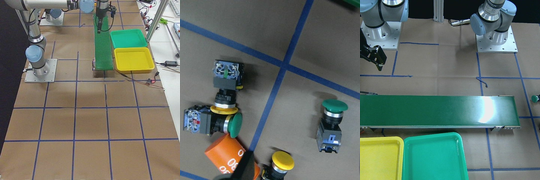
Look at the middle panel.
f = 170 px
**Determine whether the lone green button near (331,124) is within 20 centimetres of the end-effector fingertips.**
yes

